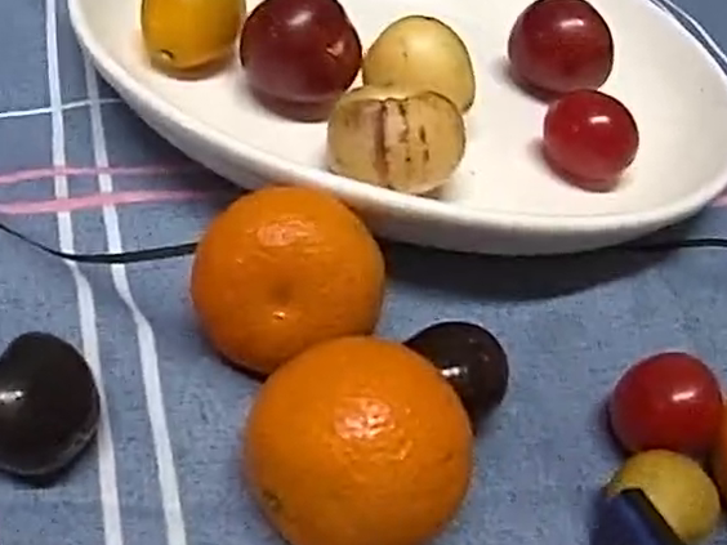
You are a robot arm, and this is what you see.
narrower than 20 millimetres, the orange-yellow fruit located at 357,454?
Nope.

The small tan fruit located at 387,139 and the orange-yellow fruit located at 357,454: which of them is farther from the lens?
The small tan fruit.

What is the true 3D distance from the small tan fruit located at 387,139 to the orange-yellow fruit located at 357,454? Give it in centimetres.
10 centimetres.

